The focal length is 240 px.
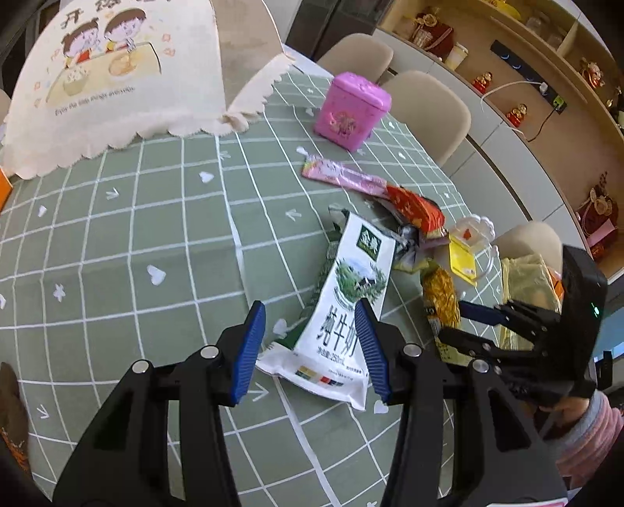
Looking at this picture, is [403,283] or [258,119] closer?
[403,283]

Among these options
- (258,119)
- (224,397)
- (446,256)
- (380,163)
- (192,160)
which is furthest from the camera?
(380,163)

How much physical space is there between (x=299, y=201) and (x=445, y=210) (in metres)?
0.254

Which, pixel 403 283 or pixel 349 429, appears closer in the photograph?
pixel 349 429

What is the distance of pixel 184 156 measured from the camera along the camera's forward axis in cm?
21.5

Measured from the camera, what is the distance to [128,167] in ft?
0.608

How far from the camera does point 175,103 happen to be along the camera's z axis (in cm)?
21.5

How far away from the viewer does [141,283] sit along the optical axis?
0.484 ft

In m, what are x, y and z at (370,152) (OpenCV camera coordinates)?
(0.094, -0.149, 0.340)

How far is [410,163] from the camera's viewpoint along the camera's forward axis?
37.1 centimetres

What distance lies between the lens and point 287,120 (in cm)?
30.7

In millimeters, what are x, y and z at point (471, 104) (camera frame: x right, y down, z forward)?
(686, -615, 702)

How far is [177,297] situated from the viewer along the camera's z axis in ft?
0.507

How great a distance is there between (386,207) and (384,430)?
24.4 centimetres

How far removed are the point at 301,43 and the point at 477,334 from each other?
1974 millimetres

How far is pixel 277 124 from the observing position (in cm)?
29.4

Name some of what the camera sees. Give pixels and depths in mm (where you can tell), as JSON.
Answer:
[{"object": "pink wrapper", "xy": [343, 178], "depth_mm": 272}, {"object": "cream food cover", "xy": [117, 78]}, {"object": "pink tin", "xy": [351, 109], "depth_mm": 260}, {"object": "gold bag", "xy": [441, 296], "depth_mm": 202}, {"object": "green checked tablecloth", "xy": [156, 218], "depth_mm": 175}]

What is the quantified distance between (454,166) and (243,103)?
984 millimetres
